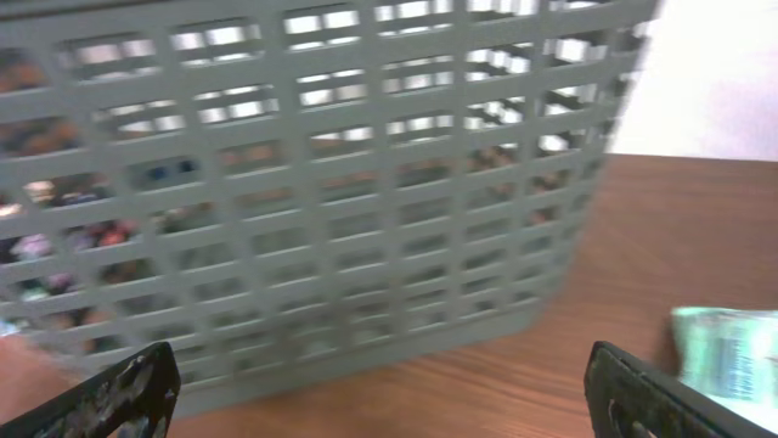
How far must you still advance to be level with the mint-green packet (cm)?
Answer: 12.4 centimeters
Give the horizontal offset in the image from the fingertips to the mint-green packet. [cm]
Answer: right by 21.5 centimeters
